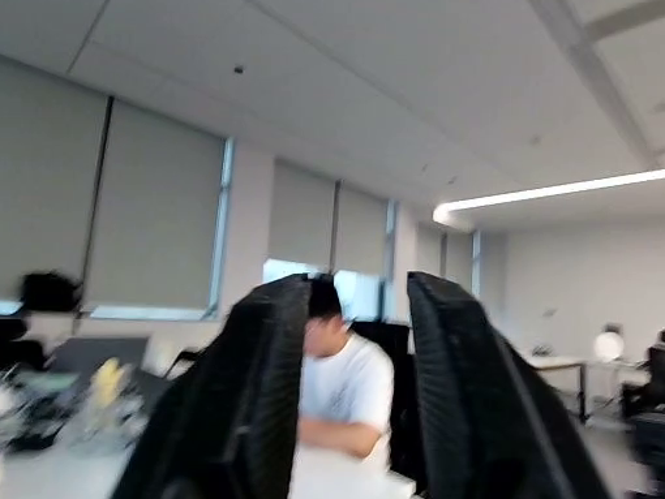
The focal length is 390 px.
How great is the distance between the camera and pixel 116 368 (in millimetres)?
1209

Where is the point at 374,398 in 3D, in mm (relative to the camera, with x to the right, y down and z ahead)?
(128, 447, 1173)

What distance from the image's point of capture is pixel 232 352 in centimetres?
6.4

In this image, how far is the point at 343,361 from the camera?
1.281 metres

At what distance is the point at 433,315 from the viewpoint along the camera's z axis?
72 millimetres

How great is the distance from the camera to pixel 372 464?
1.013 metres

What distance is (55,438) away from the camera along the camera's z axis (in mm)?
1032

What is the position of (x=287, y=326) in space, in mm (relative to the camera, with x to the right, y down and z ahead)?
(-8, 14, 71)

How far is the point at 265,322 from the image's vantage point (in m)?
0.068

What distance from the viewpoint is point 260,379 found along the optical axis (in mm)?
62

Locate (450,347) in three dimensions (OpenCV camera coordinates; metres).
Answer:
(0.020, 0.016, 0.065)

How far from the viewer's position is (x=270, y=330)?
67 millimetres
